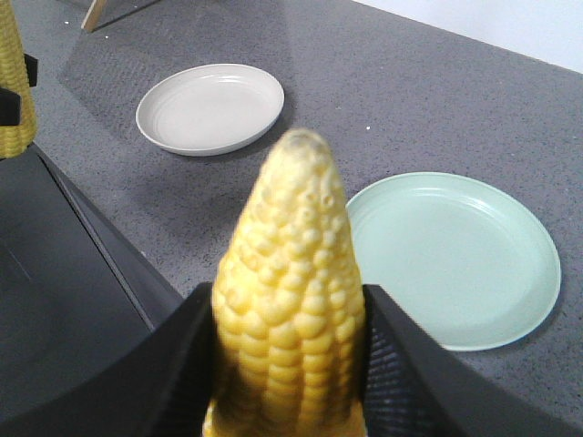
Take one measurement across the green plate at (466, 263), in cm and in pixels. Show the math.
Physical size ≈ 19.6 cm
Edge pixels: (370, 185), (540, 322)
Apparent size = sqrt((540 - 370)^2 + (322 - 185)^2) = 218 px
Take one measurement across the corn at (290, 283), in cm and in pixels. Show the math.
Physical size ≈ 3.2 cm
Edge pixels: (215, 283), (361, 283)
Apparent size = 361 - 215 = 146 px
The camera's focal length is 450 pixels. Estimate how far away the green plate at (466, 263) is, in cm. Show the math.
Distance = focal length * physical size / apparent size = 450 * 19.6 / 218 = 40.5 cm
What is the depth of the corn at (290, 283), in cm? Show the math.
Distance = focal length * physical size / apparent size = 450 * 3.2 / 146 = 9.9 cm
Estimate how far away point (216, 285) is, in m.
0.102
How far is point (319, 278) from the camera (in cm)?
9.2
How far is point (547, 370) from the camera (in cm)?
35.0
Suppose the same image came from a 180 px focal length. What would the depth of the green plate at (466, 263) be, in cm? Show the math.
Distance = focal length * physical size / apparent size = 180 * 19.6 / 218 = 16.2 cm
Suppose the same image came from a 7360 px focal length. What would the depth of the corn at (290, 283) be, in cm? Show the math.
Distance = focal length * physical size / apparent size = 7360 * 3.2 / 146 = 161.3 cm
